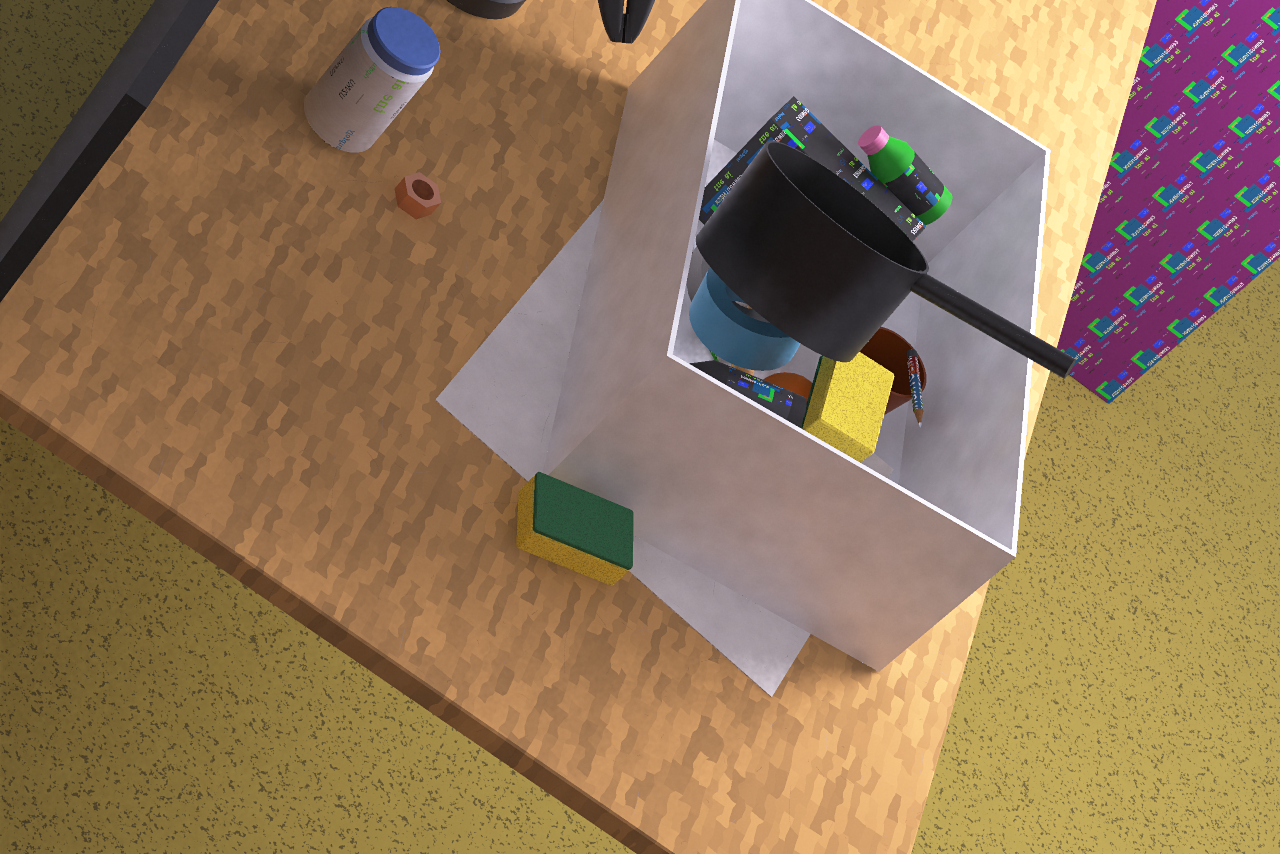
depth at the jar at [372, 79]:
3.30 m
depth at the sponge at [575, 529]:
3.21 m
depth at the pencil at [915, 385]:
3.54 m
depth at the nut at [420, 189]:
3.40 m
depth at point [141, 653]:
4.13 m
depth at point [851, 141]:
3.70 m
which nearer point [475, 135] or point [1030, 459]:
point [475, 135]
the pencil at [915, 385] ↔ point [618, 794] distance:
0.64 m
